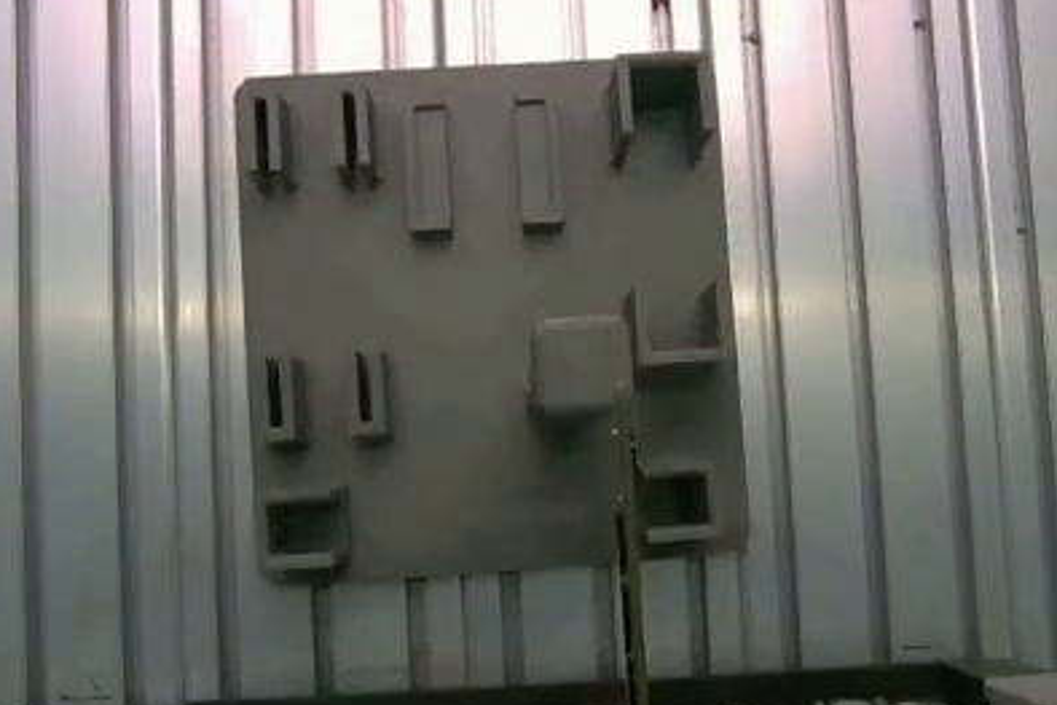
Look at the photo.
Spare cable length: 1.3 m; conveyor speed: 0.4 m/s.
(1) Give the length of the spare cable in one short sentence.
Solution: The spare cable is 1.3 m long.
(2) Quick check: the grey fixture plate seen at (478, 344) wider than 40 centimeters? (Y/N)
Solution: N
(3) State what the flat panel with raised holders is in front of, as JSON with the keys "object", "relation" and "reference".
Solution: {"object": "flat panel with raised holders", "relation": "in front of", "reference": "ribbed metal surface"}
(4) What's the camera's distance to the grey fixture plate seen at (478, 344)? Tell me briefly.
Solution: The grey fixture plate seen at (478, 344) sits about 45.0 centimeters away.
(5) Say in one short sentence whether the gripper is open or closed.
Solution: It isn't possible to tell whether the gripper is open or closed, because no gripper jaws can be clearly made out in the photo.
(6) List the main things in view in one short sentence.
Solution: A grey plate with raised slots and brackets, a ribbed metallic surface behind it, and a thin upright strip are in view.
